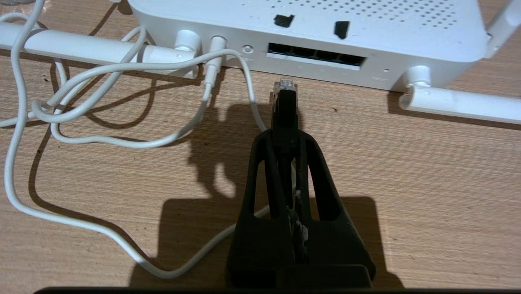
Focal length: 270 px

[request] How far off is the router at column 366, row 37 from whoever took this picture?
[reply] roughly 0.144 m
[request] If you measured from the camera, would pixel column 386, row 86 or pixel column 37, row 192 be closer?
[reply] pixel column 37, row 192
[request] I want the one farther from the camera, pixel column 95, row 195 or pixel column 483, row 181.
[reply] pixel column 483, row 181
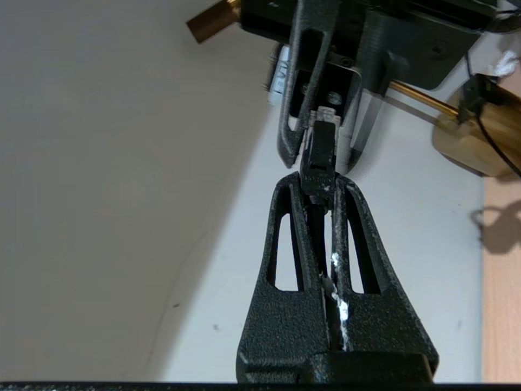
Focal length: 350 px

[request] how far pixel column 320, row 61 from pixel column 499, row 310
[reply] roughly 0.460 m
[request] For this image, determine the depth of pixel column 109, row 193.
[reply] roughly 0.393 m
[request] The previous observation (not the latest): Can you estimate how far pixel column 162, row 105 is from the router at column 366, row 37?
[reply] roughly 0.121 m
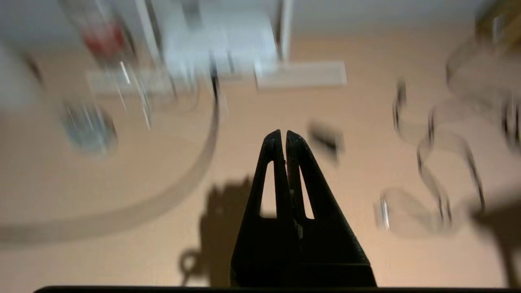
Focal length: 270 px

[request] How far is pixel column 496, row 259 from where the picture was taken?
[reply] roughly 0.372 m
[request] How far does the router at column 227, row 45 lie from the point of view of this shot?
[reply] roughly 0.473 m
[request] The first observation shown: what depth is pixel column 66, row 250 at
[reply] roughly 0.126 m
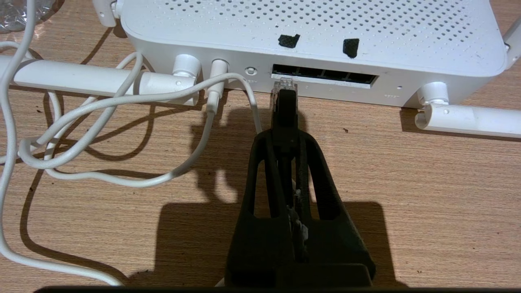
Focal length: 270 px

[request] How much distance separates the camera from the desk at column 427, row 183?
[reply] roughly 0.147 m
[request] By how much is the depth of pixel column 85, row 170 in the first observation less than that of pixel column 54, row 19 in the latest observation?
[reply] 0.032 m
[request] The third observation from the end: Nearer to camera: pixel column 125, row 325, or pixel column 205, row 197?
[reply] pixel column 125, row 325
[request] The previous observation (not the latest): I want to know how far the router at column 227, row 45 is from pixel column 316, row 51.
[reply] roughly 0.209 m
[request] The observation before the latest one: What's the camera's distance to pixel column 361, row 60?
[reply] roughly 0.567 m
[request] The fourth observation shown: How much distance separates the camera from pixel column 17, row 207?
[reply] roughly 0.129 m
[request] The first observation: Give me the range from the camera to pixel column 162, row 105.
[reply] roughly 0.157 m
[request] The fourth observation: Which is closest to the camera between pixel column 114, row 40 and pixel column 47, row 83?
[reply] pixel column 47, row 83
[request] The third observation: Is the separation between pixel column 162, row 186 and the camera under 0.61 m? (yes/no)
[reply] yes
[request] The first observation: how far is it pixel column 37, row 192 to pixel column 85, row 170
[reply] roughly 0.024 m
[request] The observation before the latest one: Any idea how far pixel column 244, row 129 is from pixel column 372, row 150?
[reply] roughly 0.226 m
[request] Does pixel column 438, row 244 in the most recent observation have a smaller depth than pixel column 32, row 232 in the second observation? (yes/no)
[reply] yes
